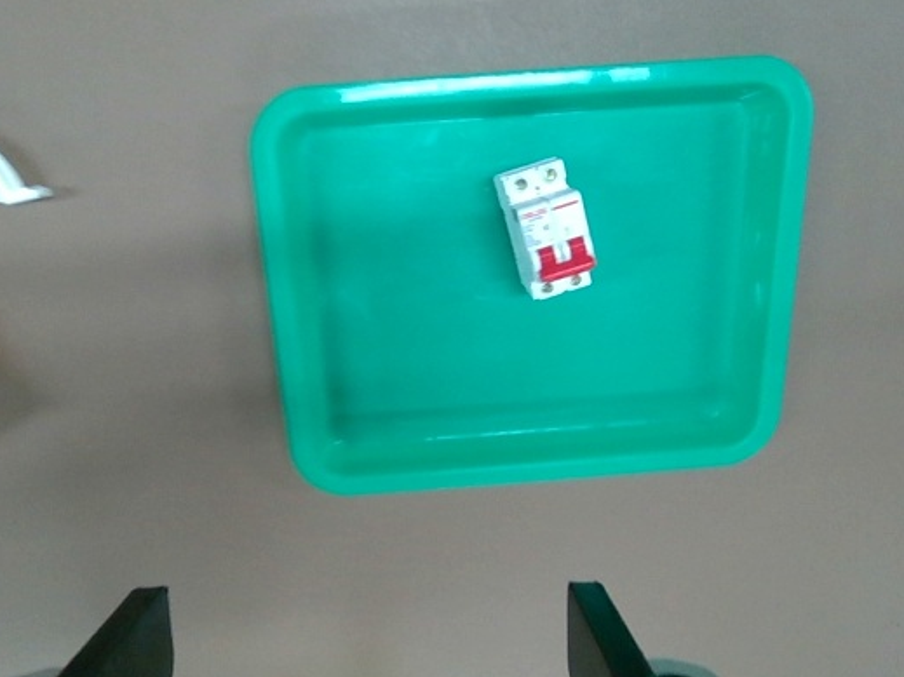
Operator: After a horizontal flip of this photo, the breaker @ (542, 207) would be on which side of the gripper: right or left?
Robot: left
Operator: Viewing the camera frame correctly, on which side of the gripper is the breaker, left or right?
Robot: right
